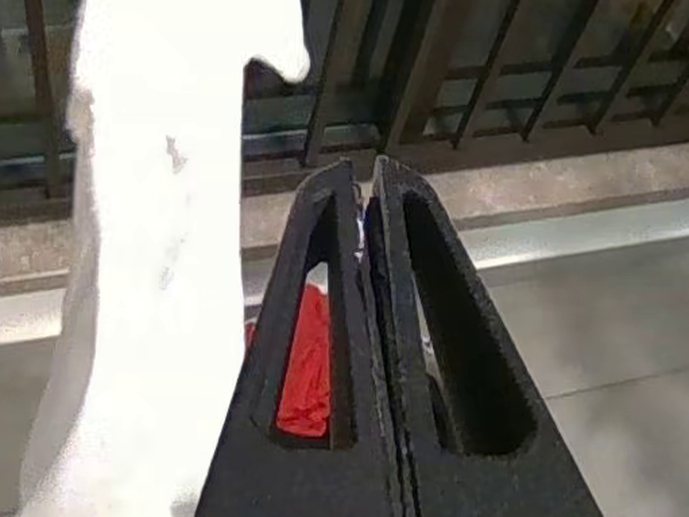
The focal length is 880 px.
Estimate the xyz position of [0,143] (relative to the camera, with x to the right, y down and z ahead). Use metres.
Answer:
(-0.470, -0.156, 1.156)

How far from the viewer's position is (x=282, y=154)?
4.405 feet

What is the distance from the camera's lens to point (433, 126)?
1400 millimetres

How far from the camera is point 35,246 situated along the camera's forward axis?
1.240 m

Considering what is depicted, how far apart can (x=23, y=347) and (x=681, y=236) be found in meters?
1.207

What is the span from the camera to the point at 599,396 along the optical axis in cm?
154.7

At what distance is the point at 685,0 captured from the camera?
52.67 inches

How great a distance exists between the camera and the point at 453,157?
4.590 ft

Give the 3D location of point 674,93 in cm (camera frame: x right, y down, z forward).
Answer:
(54.8, -27.6, 149.0)

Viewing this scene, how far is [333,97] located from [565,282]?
643 mm

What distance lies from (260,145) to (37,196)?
1.113 ft

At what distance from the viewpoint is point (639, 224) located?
5.297 ft

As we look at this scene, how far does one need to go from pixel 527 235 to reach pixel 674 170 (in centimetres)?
27.0

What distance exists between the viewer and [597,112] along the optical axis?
1.464 m
